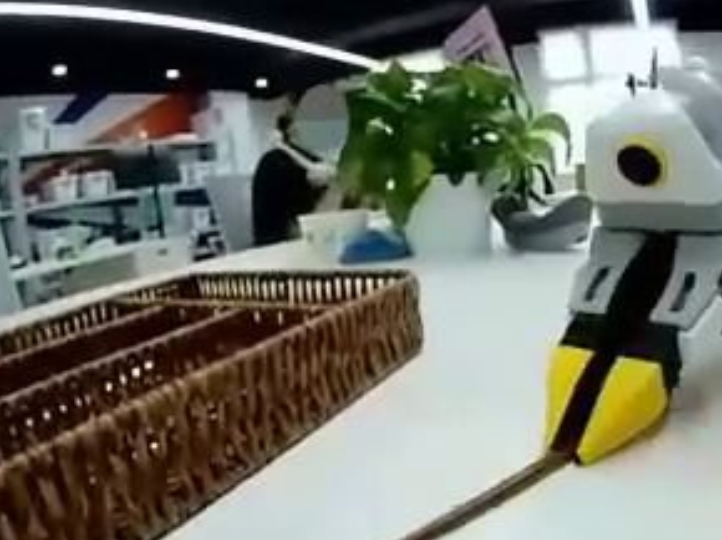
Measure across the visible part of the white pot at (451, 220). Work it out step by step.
Real size ≈ 11.7 cm
Edges: (412, 216), (489, 216)
Size in the image = 489 − 412 = 77 px
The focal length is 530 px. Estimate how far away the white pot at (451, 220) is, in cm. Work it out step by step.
Distance from the camera = focal length × real size ÷ size in the image = 530 × 11.7 ÷ 77 = 80.5 cm
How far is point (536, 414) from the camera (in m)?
0.235
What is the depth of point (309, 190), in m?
1.613
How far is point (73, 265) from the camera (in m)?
2.688
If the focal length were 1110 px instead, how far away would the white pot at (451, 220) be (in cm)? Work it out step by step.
Distance from the camera = focal length × real size ÷ size in the image = 1110 × 11.7 ÷ 77 = 168.7 cm
